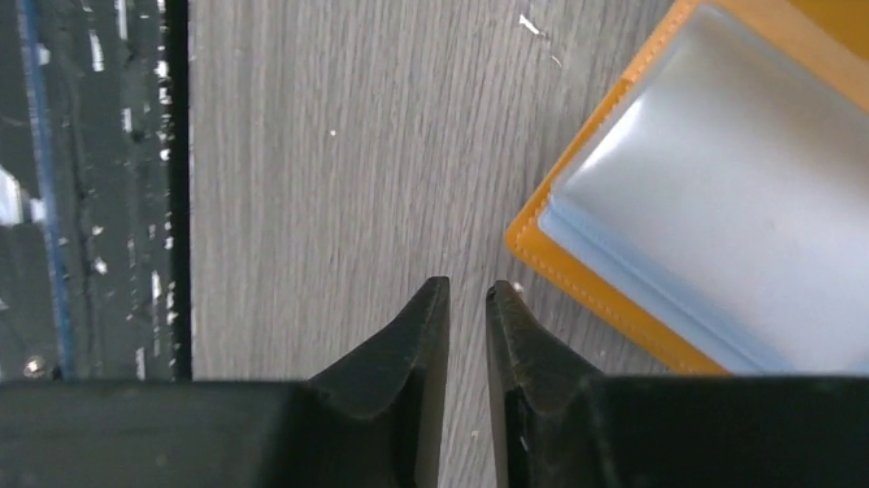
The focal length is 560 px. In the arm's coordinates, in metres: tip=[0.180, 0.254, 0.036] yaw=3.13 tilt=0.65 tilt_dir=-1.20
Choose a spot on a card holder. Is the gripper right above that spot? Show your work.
Card holder: pixel (759, 216)
Spot straight below the gripper: (491, 254)
Gap right in the image ≈ 0.070 m
Gap up in the image ≈ 0.024 m
Image right, in the arm's axes = (cos(yaw), sin(yaw)) = (cos(3.13), sin(3.13)) = (-1.000, 0.012)
Image up, in the arm's axes = (-sin(yaw), cos(yaw)) = (-0.012, -1.000)
Move = gap right * image right + gap up * image up = 0.070 * (-1.000, 0.012) + 0.024 * (-0.012, -1.000) = (-0.070, -0.023) m
Target = tip + move = (0.180, 0.254) + (-0.070, -0.023) = (0.110, 0.231) m
Length of the move = sqrt((-0.070)^2 + (-0.023)^2) = 0.074 m
Lined up (within 0.02 m)? 0.074 >= 0.02, so no
